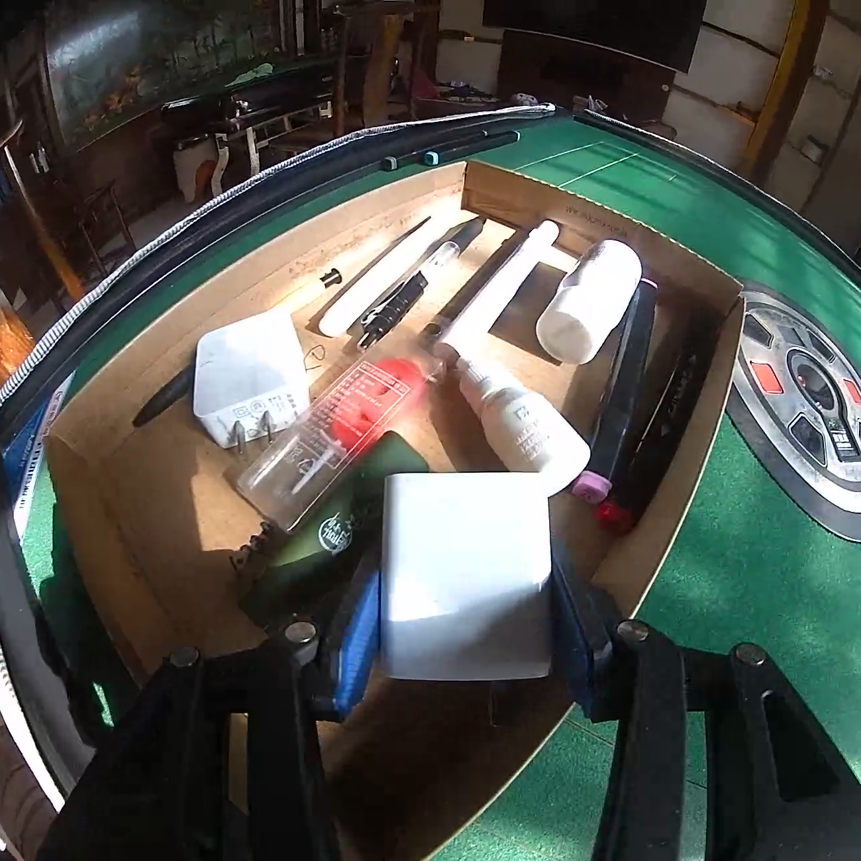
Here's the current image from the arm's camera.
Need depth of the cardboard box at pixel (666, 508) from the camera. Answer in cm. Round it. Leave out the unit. 12
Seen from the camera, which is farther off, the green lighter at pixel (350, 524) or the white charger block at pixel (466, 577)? green lighter
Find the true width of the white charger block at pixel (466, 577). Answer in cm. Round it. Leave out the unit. 4
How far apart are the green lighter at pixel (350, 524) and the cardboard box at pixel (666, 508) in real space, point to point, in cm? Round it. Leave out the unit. 10
